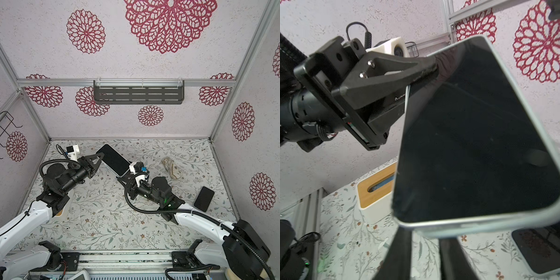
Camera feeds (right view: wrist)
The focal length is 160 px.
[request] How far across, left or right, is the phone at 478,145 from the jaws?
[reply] right 2.4 cm
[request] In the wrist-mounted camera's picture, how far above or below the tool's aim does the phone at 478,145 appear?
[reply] up 5.1 cm
